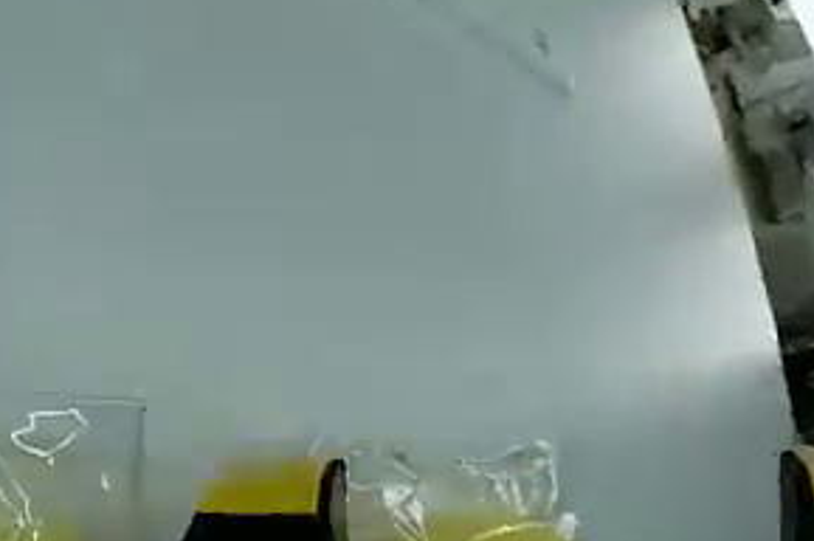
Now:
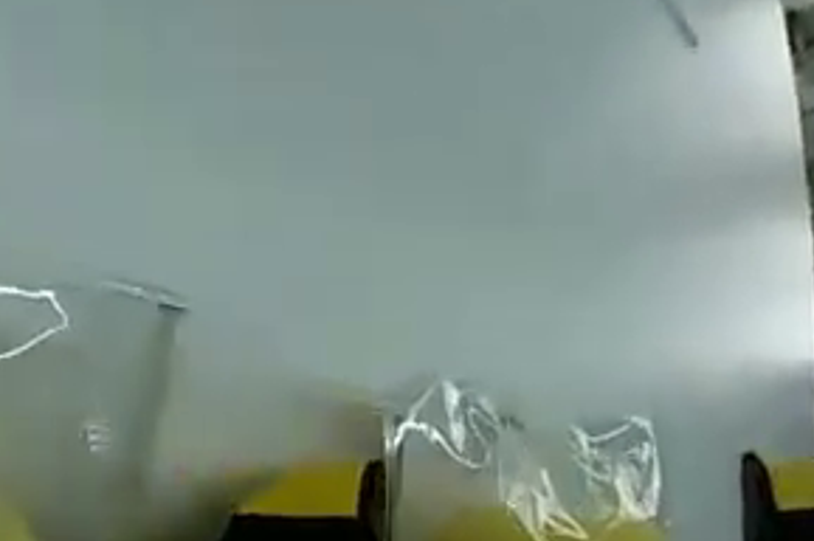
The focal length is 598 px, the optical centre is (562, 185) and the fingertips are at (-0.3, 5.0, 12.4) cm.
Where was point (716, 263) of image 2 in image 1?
[641, 290]
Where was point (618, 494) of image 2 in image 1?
[511, 503]
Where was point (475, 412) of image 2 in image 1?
[377, 455]
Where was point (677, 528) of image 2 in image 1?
[592, 529]
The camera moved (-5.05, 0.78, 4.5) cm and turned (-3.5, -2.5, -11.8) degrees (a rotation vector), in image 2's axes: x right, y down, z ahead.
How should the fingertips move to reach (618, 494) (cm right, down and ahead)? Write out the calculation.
Match in image 1: (511, 503)
Lens distortion: too large to triangulate
Depth by eye ≈ 21.7 cm
Right of the camera ≈ 2.2 cm
Down from the camera ≈ 12.4 cm
Offset = (right, down, depth) - fingertips = (2.2, 12.4, 21.7) - (-0.3, 5.0, 12.4) = (2.5, 7.4, 9.3) cm
If I closed now, would that point be between the fingertips? no
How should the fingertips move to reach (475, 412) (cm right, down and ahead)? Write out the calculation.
Match in image 1: (377, 455)
Lens distortion: too large to triangulate
Depth by eye ≈ 15.8 cm
Right of the camera ≈ -2.5 cm
Down from the camera ≈ 6.4 cm
Offset = (right, down, depth) - fingertips = (-2.5, 6.4, 15.8) - (-0.3, 5.0, 12.4) = (-2.2, 1.4, 3.4) cm
If I closed now, would that point be between the fingertips? no
